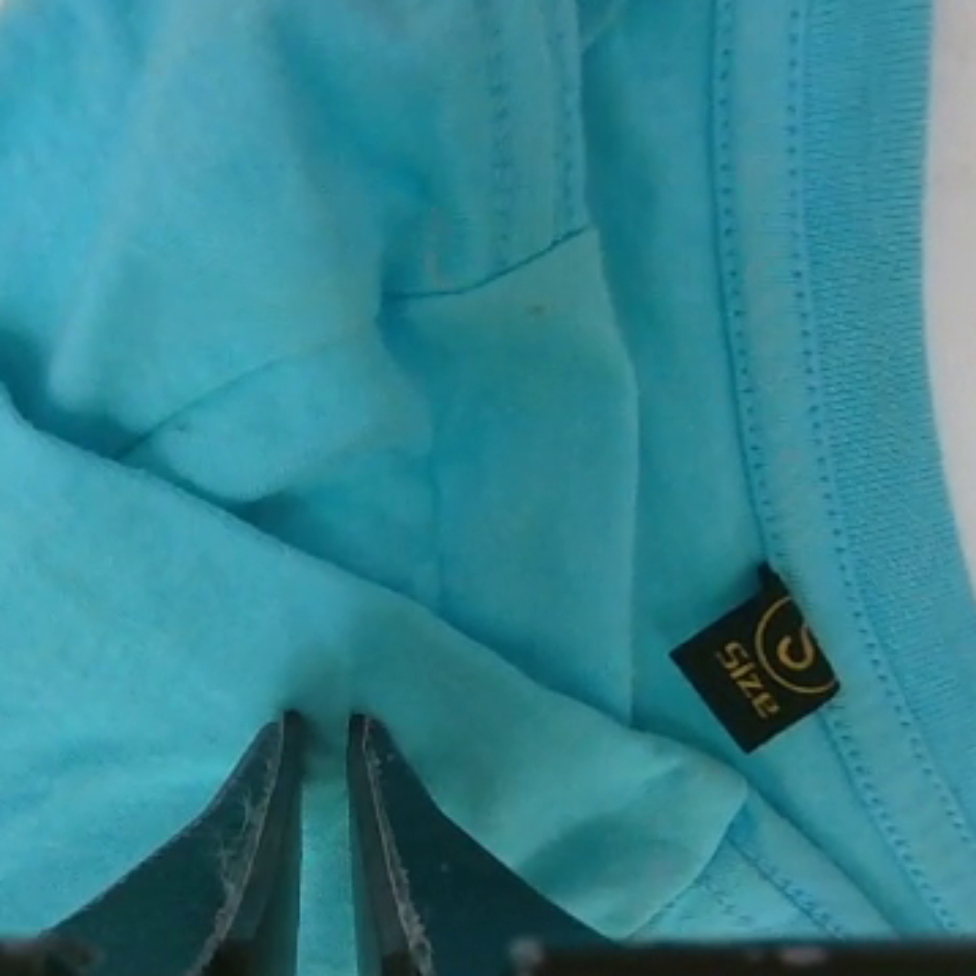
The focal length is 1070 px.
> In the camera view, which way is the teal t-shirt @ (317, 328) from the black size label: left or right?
left
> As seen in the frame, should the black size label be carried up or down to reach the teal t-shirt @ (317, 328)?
up
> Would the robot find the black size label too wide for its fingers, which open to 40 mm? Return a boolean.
false
